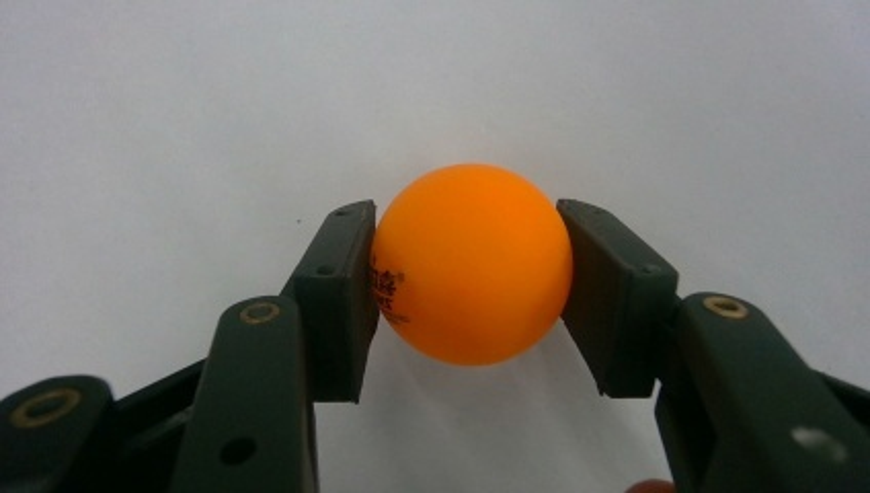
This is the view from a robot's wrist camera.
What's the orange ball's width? 40 mm
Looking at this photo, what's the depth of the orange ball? 82 mm
